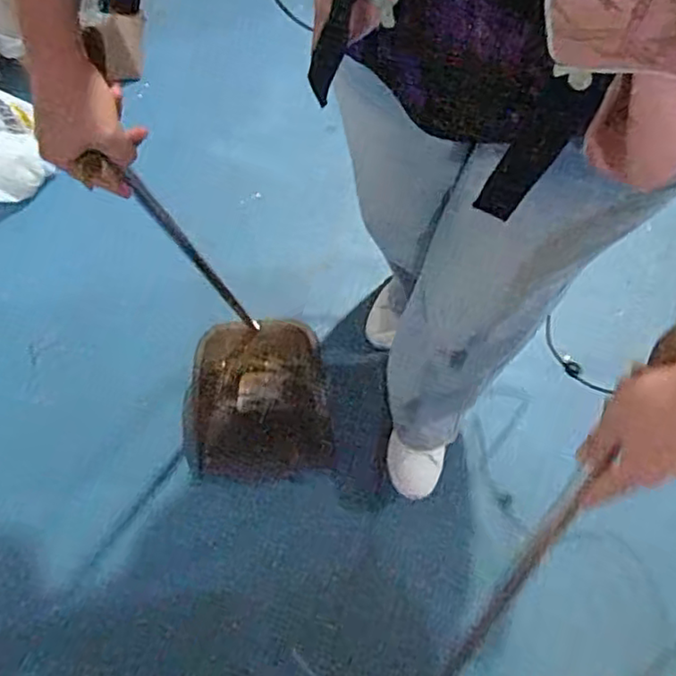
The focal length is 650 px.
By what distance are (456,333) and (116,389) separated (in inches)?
44.90

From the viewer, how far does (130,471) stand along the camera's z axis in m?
1.721

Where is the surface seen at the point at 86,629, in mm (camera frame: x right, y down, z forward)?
(-467, 528, 1273)

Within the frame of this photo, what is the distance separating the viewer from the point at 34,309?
1602 millimetres

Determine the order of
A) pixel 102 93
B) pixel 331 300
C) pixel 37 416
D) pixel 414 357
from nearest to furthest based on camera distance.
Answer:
pixel 102 93, pixel 414 357, pixel 331 300, pixel 37 416

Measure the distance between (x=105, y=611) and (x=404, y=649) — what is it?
0.523 m

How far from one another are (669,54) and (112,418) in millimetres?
1677

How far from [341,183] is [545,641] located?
3.235 feet

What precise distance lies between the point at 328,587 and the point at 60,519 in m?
0.778

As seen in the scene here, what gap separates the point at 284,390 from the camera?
50.73 inches

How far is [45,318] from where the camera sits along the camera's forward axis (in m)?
1.616

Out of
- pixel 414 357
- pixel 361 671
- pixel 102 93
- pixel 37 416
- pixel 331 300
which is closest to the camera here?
pixel 102 93

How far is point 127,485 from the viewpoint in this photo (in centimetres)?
171.7

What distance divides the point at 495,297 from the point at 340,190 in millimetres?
828

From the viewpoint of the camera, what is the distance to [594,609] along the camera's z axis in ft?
4.109

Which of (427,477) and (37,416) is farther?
(37,416)

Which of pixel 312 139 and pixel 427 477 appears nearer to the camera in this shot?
pixel 427 477

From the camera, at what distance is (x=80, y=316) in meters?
1.655

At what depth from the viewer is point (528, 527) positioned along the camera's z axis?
4.003 ft

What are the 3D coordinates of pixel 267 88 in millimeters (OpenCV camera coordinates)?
(-160, -567, 1407)

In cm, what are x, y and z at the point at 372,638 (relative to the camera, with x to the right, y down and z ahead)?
(5.7, 50.4, 119.2)

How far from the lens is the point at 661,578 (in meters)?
1.246

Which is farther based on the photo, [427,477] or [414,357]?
[427,477]
